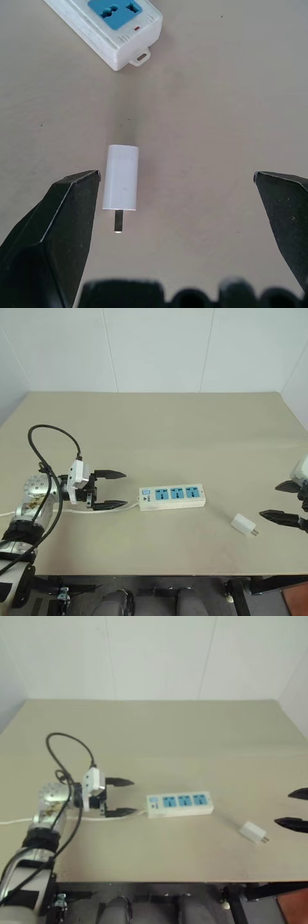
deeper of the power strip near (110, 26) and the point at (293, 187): the power strip near (110, 26)
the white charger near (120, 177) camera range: 18 cm
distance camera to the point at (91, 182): 10 cm
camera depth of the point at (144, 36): 21 cm
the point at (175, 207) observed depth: 20 cm
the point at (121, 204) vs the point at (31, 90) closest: the point at (121, 204)
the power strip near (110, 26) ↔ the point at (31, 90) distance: 8 cm
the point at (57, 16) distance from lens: 23 cm
